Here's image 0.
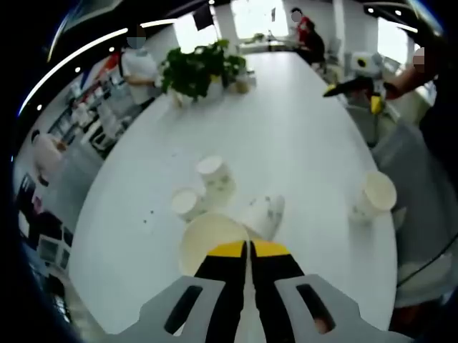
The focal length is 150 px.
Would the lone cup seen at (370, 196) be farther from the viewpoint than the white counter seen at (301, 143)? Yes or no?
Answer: no
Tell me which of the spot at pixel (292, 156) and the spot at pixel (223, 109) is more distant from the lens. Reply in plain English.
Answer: I think the spot at pixel (223, 109).
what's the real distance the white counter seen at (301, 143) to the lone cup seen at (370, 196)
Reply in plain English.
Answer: The distance is about 249 mm.
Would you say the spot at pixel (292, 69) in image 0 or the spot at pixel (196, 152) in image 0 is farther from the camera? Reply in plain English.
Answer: The spot at pixel (292, 69) in image 0 is more distant.
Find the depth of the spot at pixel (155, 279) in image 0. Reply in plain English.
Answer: Approximately 234 mm.
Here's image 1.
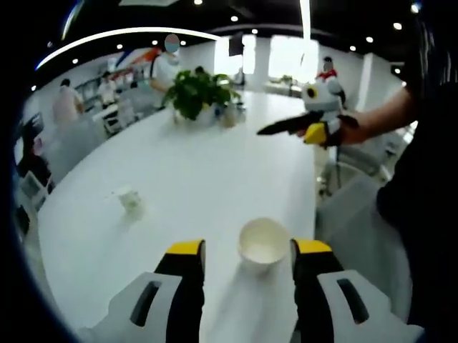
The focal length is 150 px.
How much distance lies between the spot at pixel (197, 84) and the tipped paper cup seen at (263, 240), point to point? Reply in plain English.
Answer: It's about 668 mm.
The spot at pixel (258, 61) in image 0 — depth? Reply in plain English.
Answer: Depth: 1036 mm.
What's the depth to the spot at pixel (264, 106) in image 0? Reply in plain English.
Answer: Roughly 531 mm.
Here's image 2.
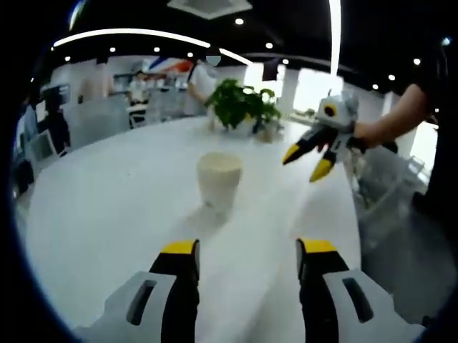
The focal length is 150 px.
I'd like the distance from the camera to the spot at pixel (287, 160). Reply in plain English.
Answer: The depth is 294 mm.
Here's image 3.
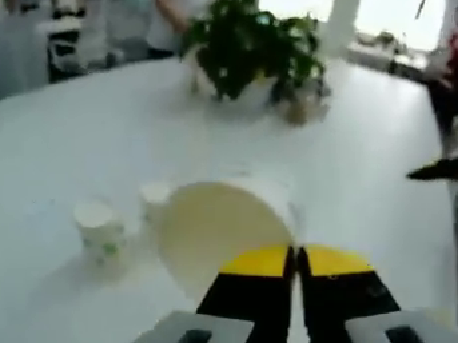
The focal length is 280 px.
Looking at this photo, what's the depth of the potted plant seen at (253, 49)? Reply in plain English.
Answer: It's 606 mm away.
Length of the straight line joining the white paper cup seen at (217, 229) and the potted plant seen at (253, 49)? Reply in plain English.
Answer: About 571 mm apart.
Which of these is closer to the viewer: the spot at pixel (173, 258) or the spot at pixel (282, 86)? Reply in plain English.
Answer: That would be the spot at pixel (173, 258).
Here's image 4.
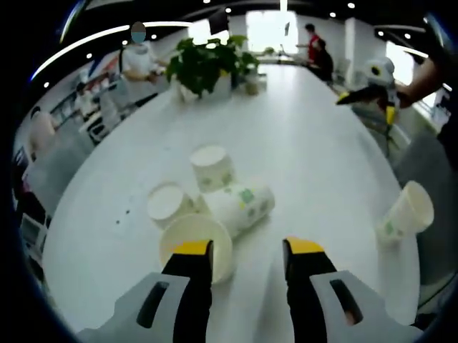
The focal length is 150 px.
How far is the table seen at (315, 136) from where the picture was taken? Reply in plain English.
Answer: The depth is 354 mm.
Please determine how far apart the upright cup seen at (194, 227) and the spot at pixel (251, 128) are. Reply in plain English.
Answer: Roughly 320 mm.
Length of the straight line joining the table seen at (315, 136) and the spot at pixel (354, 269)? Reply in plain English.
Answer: I'd say 315 mm.
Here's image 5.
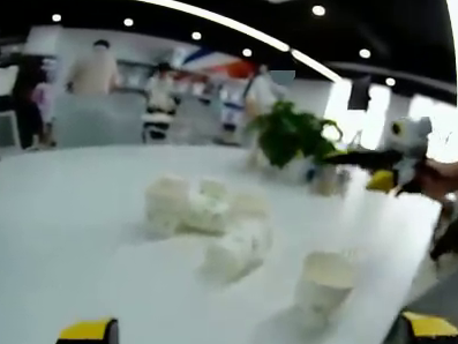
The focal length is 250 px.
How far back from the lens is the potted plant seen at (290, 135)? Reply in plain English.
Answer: The camera is 819 mm from the potted plant seen at (290, 135).
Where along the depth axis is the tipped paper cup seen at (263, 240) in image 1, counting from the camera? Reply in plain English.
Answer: It's 206 mm away.
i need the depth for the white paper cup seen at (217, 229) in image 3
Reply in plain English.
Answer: About 123 mm.
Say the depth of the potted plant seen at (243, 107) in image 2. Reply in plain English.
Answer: 669 mm from the camera.
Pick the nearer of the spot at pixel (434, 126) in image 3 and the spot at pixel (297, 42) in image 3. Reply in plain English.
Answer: The spot at pixel (297, 42) in image 3 sits closer.
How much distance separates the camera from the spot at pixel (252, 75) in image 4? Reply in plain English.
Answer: 525 mm from the camera.
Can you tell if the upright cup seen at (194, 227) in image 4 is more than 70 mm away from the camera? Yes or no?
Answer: yes
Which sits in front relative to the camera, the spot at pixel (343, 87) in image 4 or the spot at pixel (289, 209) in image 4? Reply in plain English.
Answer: The spot at pixel (289, 209) in image 4 sits closer.
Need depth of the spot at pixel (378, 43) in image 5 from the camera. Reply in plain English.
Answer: 3157 mm, roughly.
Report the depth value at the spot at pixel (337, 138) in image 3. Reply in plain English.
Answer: Roughly 691 mm from the viewpoint.
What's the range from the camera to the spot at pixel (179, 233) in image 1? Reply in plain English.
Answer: About 294 mm.
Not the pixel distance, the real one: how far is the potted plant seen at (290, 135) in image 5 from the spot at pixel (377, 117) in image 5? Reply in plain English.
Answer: Estimated: 5026 mm.
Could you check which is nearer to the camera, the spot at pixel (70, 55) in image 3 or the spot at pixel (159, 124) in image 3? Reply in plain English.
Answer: I'd say the spot at pixel (159, 124) in image 3.
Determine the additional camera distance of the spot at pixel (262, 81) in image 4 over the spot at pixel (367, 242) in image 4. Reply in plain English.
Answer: 432 mm behind.
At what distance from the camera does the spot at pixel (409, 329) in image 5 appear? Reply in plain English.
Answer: 65 mm, roughly.
